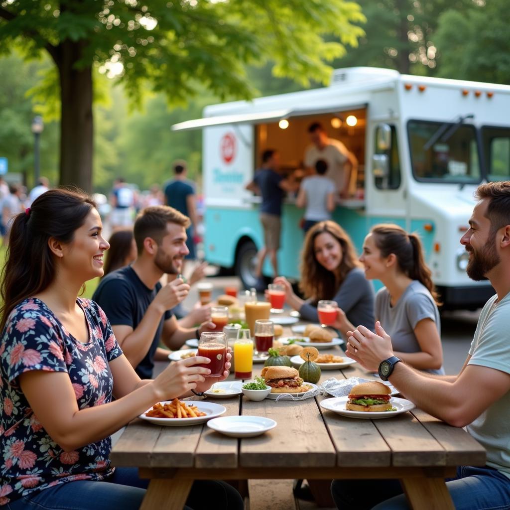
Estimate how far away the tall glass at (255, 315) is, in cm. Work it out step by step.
Edges: (254, 301), (254, 336)
True span: about 23.1 cm
Span in the image = 336 - 301 = 35 px
Focal length: about 730 px
Depth = focal length * true span / span in the image = 730 * 23.1 / 35 = 481.8 cm
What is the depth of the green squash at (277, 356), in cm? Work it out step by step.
Edges: (264, 363), (291, 363)
True span: about 13.4 cm
Span in the image = 291 - 264 = 27 px
Depth = focal length * true span / span in the image = 730 * 13.4 / 27 = 362.3 cm
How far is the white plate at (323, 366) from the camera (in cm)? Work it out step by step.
Edges: (291, 362), (355, 363)
True span: about 34.3 cm
Span in the image = sqrt((355 - 291)^2 + (363 - 362)^2) = 64 px
Depth = focal length * true span / span in the image = 730 * 34.3 / 64 = 391.2 cm
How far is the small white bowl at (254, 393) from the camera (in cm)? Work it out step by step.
Edges: (242, 390), (270, 392)
True span: about 12.3 cm
Span in the image = sqrt((270 - 242)^2 + (392 - 390)^2) = 28 px
Depth = focal length * true span / span in the image = 730 * 12.3 / 28 = 320.7 cm
